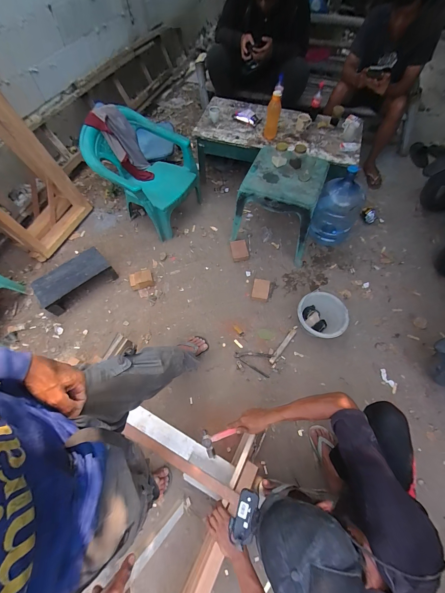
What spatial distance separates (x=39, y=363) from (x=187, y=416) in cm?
92.6

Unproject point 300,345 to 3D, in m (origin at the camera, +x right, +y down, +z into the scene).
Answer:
(0.417, 0.260, 1.335)

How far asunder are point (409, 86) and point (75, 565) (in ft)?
7.29

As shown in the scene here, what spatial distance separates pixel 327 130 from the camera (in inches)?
56.56

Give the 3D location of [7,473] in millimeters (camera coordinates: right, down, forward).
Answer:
(-205, 169, 237)

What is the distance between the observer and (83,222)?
166.2cm

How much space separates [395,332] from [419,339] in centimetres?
11.9

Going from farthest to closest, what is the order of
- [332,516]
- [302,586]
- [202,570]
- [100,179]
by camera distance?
[100,179]
[202,570]
[332,516]
[302,586]

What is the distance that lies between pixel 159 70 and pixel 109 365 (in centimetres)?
232.5

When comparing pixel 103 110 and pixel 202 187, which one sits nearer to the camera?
pixel 103 110

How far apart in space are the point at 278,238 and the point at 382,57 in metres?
1.03

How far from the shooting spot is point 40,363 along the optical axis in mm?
420

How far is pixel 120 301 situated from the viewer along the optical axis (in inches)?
57.65

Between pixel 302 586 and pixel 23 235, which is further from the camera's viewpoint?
pixel 23 235

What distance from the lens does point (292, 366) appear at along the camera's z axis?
4.259 feet

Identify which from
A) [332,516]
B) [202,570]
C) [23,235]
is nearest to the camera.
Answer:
[332,516]

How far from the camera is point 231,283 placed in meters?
1.52

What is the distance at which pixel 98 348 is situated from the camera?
52.60 inches

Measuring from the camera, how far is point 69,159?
1.75 m

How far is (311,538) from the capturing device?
48.1 centimetres

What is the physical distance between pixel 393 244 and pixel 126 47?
85.01 inches

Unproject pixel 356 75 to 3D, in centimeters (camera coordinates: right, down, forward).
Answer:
(72.9, -120.0, 135.2)
